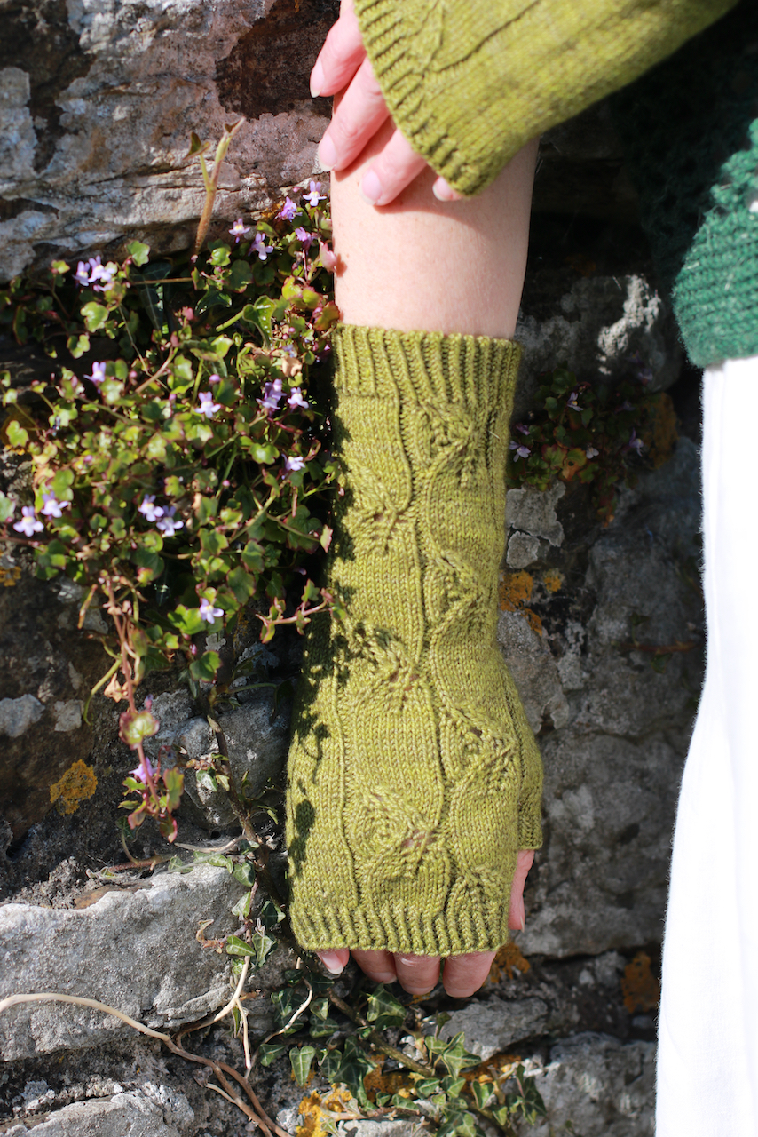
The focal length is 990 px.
Okay, and how long is the green knitted fingerless mitt located at <410, 663> (cm)? A rough figure will do. Number only. -> 24
Estimate the green knitted fingerless mitt located at <410, 663>'s real width, not how big it looks in the image. (in cm) A rough figure will do. Number only. -> 8
What's the z-distance of the green knitted fingerless mitt located at <410, 663> from the camera (cm)? A rough figure will do. Number only. -> 39
